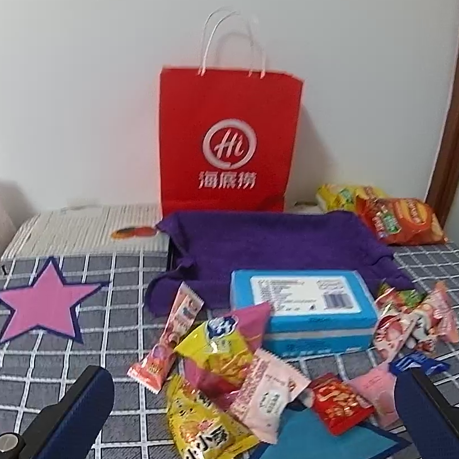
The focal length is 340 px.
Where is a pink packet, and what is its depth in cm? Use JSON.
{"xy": [274, 384], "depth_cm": 28.1}
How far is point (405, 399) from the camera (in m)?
0.100
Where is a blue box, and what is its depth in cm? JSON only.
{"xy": [323, 311], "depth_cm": 35.1}
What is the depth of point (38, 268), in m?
0.445
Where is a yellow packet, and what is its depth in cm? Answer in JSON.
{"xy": [209, 436], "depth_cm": 24.2}
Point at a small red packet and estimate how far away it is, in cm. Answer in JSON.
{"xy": [336, 404], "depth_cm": 29.7}
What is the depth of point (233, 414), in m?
0.283
